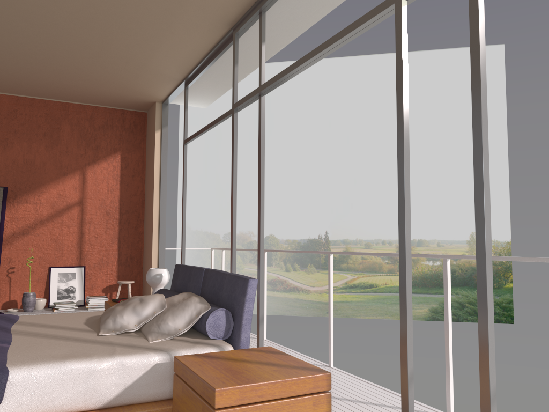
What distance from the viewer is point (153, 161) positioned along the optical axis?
22.2ft

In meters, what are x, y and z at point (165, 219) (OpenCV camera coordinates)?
(-1.53, 0.18, 6.68)

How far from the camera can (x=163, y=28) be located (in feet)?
14.6

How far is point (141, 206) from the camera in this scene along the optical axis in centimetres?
714

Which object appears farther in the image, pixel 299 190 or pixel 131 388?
pixel 299 190

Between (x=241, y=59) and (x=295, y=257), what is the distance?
18.6 metres

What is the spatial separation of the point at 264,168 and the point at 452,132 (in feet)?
66.6

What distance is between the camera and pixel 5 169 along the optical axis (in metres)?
6.36

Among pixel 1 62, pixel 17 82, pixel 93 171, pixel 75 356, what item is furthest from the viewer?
pixel 93 171

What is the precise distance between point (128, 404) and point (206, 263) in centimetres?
2201

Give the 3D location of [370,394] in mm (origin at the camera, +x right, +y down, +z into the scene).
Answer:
(691, 1352, 3411)

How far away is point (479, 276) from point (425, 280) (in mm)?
21062

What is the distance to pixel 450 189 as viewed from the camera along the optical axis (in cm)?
2192

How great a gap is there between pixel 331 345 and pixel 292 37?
293cm

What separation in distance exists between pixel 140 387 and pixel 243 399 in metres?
0.77

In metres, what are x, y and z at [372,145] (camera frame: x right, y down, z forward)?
(4.71, -2.93, 22.87)

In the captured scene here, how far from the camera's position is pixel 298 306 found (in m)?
23.0

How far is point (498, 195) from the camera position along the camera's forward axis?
2146cm

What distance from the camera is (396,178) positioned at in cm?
2249

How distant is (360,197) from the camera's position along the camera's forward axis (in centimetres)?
2280

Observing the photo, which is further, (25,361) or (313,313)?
(313,313)

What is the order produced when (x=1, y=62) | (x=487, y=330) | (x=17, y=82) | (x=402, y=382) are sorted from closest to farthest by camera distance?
1. (x=487, y=330)
2. (x=402, y=382)
3. (x=1, y=62)
4. (x=17, y=82)

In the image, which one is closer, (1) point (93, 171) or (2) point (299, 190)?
(1) point (93, 171)
